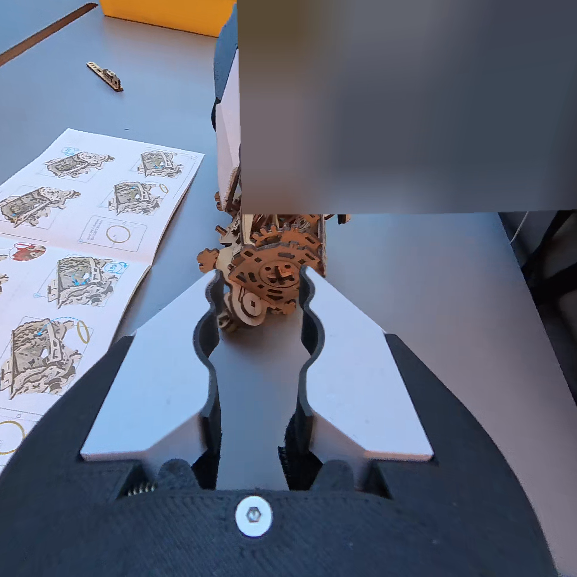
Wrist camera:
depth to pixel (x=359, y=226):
0.290 metres
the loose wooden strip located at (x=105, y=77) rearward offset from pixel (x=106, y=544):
0.329 metres
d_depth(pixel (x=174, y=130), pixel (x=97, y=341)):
0.156 metres
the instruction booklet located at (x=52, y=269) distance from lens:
0.203 metres
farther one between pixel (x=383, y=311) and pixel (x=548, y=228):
Pixel (x=548, y=228)
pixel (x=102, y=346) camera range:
0.180 metres
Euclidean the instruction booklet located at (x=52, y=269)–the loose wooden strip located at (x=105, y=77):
0.303 metres
